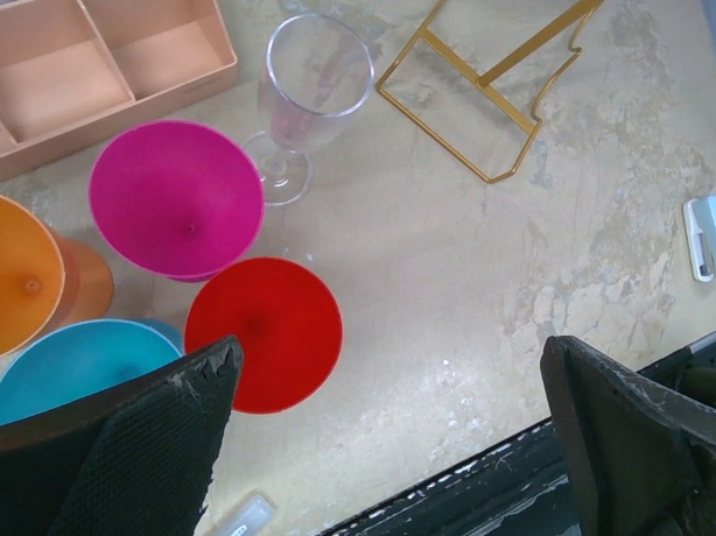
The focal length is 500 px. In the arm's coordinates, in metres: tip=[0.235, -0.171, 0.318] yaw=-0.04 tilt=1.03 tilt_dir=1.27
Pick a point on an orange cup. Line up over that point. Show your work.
Orange cup: pixel (18, 280)
Going straight down, the gripper lands at: (308, 339)
Offset right in the image ≈ -0.168 m
Offset up in the image ≈ 0.036 m
Image right, in the arm's axes = (cos(yaw), sin(yaw)) = (cos(-0.04), sin(-0.04)) = (0.999, -0.040)
Image up, in the arm's axes = (-sin(yaw), cos(yaw)) = (0.040, 0.999)
Move = offset right · image right + offset up · image up = -0.168 · (0.999, -0.040) + 0.036 · (0.040, 0.999) = (-0.166, 0.043) m
Goal = tip + move = (0.235, -0.171) + (-0.166, 0.043) = (0.069, -0.128) m
Length of the move = √((-0.166)² + 0.043²) = 0.171 m
Lined up already (within 0.02 m)? 0.171 ≥ 0.02, so no
